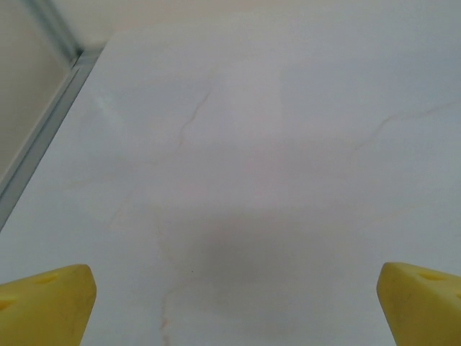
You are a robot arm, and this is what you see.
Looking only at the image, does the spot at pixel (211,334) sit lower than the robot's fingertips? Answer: Yes.
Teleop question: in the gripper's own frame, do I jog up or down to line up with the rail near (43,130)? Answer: Down.
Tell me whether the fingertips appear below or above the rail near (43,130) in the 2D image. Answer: Below.
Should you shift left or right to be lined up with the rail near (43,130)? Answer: Left.
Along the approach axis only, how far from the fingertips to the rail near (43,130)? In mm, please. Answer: 337 mm.
